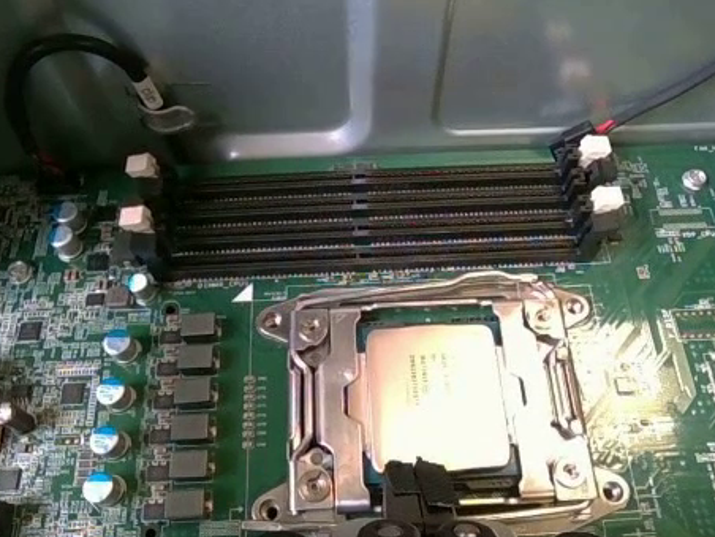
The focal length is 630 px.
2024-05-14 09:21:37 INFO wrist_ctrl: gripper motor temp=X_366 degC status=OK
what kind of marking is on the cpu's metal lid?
It has a few lines of small dark printed text.
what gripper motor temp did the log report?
The log reported a gripper motor temp of X_366 degC.
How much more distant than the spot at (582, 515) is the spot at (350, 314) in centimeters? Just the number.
2.5
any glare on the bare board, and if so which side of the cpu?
Yes, there's a bright shiny patch on the board to the right of the cpu.
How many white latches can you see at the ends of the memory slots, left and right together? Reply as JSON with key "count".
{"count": 4}
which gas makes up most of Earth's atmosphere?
Nitrogen
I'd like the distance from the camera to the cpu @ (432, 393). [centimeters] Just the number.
17.6
